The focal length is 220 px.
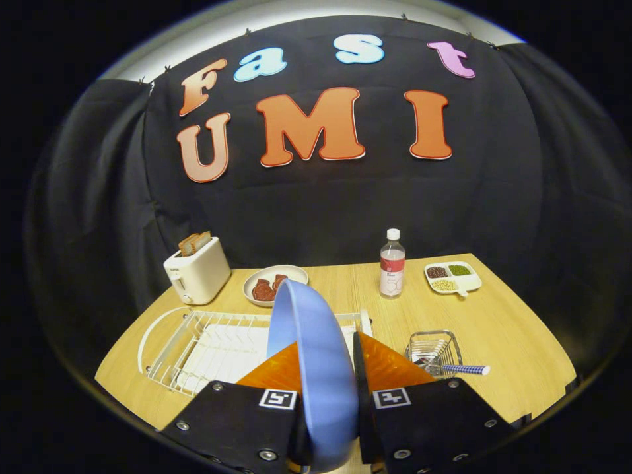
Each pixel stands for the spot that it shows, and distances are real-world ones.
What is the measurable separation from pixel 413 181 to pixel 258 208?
549 millimetres

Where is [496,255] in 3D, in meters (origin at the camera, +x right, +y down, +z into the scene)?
(0.741, 0.080, 0.657)

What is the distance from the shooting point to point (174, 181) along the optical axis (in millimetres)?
784

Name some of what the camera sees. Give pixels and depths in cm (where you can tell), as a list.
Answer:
- white wire dish rack (203, 349)
- blue patterned handle (463, 370)
- white toaster (196, 271): 51.3 cm
- wooden table (500, 329): 28.6 cm
- water bottle (392, 265)
- blue plate (317, 356): 8.9 cm

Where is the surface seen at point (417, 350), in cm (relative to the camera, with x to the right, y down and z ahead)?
(17.4, 22.8, 29.6)

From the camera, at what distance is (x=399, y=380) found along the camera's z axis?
7.2 centimetres

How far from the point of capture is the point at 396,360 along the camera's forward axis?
92mm

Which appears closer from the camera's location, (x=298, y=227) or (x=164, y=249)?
(x=298, y=227)

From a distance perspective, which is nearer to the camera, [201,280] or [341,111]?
[201,280]

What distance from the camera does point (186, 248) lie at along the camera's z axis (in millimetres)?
543

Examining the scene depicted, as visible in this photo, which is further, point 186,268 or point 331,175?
point 331,175

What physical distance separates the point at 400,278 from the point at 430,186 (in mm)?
398

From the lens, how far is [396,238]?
0.44 m

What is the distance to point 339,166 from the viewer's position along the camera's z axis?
661mm

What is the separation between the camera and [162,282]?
851mm

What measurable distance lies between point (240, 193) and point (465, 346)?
84.7 cm

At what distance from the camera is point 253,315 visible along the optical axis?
384 mm

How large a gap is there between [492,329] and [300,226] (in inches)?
26.78
